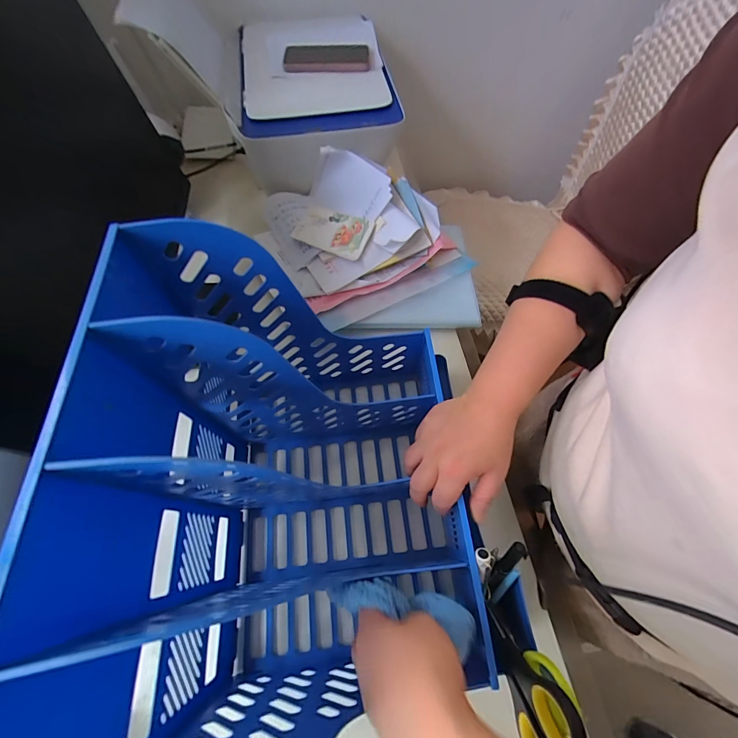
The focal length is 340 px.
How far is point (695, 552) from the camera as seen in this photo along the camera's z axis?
0.610ft

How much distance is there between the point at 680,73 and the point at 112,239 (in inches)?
43.87

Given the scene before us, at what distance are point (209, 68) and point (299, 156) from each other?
40.3cm

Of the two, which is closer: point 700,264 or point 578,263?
point 700,264

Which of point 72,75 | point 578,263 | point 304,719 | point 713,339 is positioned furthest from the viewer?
point 72,75

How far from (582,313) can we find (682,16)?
0.905 m

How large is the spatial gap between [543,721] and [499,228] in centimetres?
109.6

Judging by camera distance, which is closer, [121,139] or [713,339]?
[713,339]

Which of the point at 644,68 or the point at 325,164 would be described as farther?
the point at 644,68

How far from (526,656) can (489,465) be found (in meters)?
0.151

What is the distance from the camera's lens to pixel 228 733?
0.250 meters

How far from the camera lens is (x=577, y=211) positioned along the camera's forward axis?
0.329m

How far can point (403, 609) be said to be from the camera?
0.917ft

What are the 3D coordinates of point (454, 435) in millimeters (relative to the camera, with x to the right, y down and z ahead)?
(81, 63, 323)

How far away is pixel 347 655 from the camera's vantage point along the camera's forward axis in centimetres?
36.9

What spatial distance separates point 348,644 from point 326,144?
714 mm

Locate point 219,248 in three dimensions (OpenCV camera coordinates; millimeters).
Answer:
(-118, -95, 271)

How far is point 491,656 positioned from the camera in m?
0.284

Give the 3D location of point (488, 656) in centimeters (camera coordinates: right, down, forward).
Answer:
(9.9, 23.9, 28.4)

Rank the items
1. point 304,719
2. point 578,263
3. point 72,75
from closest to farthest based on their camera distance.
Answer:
1. point 304,719
2. point 578,263
3. point 72,75

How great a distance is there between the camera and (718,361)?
0.157 m

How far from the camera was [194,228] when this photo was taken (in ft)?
0.820

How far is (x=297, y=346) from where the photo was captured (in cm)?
41.5
